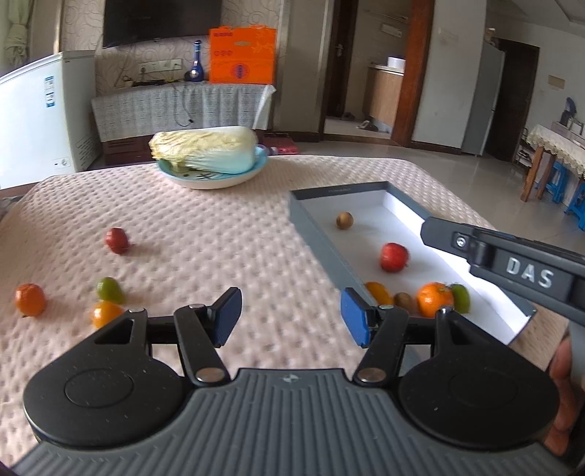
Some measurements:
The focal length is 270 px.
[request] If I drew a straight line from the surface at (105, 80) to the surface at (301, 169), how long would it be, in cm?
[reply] Just about 206.1 cm.
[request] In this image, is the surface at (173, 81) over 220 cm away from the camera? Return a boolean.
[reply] false
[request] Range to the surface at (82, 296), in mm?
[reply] The depth is 224 mm.
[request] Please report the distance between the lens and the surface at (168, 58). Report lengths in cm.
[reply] 160.9 cm.
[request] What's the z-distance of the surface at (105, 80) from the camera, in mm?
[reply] It's roughly 1522 mm from the lens.
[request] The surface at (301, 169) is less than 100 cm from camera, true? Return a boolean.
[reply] true
